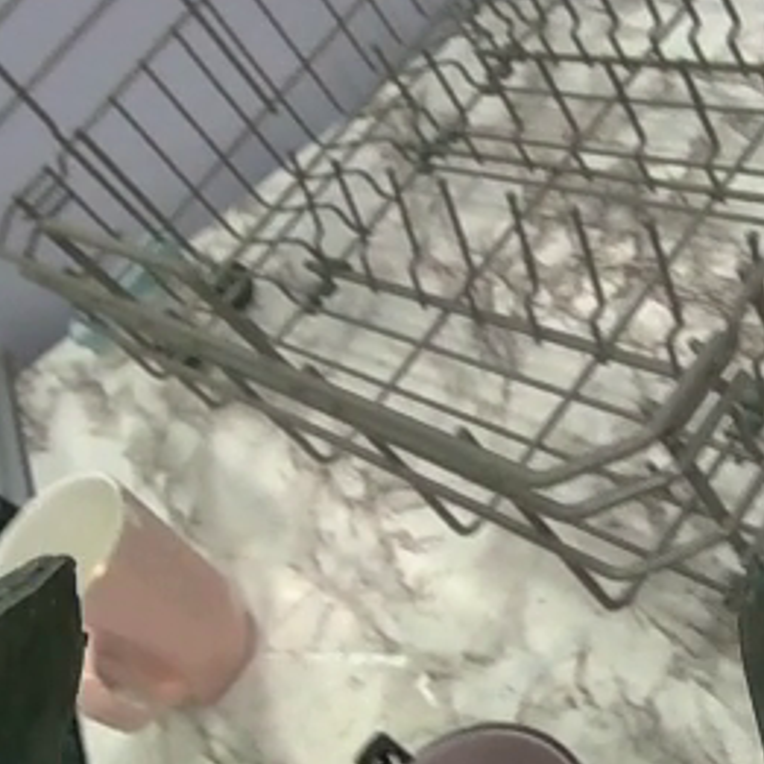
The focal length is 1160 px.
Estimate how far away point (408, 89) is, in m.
0.837
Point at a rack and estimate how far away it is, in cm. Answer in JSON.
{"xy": [624, 235], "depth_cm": 63.0}
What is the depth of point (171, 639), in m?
0.526
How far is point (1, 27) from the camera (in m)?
0.778
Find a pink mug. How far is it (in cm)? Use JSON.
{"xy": [171, 627], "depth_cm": 52.5}
